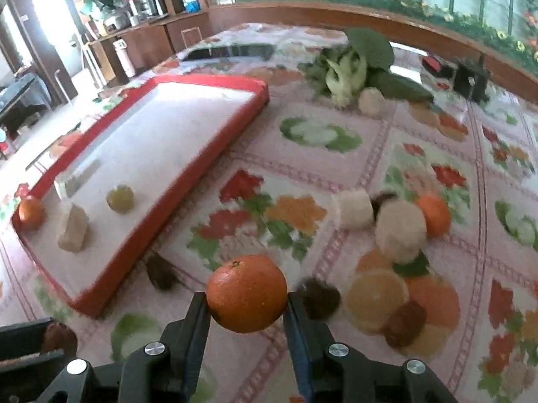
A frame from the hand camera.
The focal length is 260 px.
The orange at (246, 293) measures 35 mm across.
Looking at the orange at (246, 293) and the dark phone at (251, 49), the one further back is the dark phone.
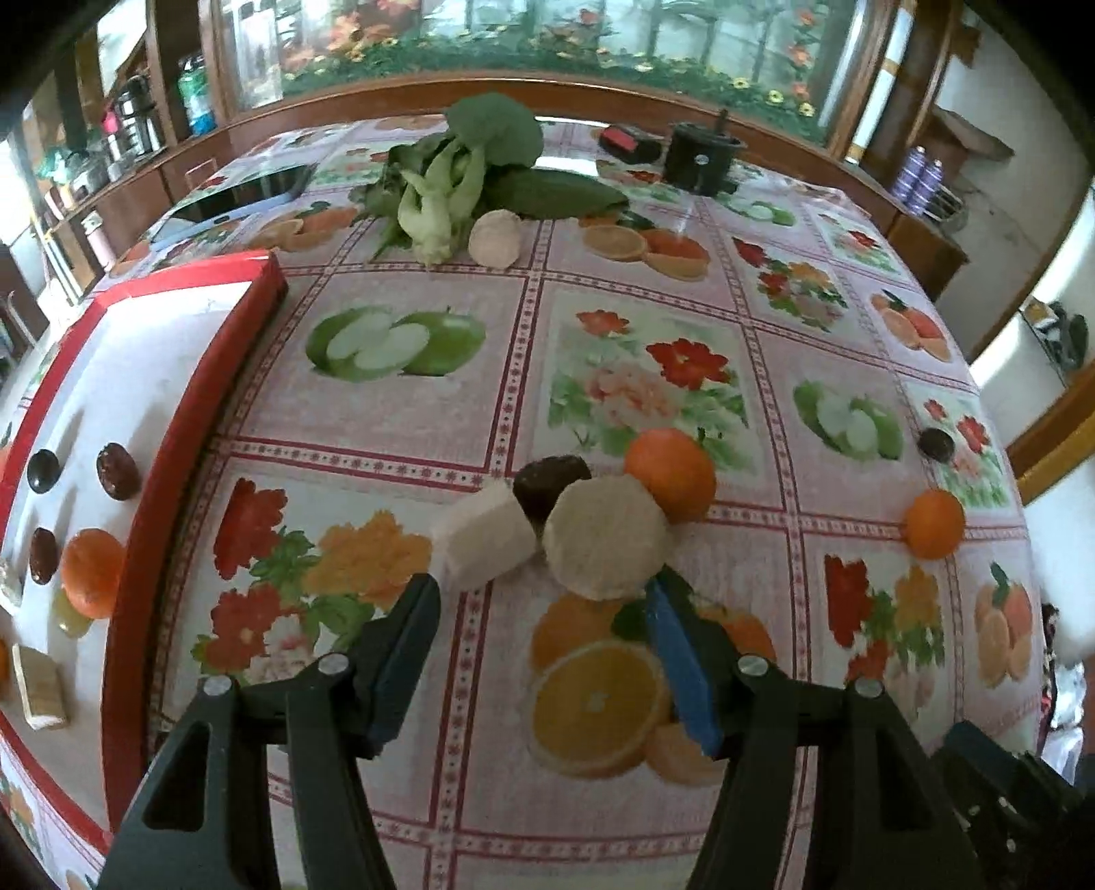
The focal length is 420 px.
The white chunk at (484, 536) measures 26 mm across.
